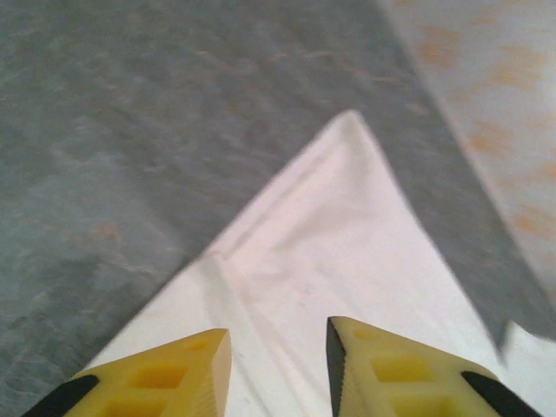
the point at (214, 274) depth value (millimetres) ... 271
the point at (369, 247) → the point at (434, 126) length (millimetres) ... 215
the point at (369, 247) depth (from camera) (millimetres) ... 360
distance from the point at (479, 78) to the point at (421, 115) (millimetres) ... 76
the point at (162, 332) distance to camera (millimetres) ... 244
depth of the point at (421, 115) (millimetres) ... 448
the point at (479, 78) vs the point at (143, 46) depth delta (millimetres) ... 147
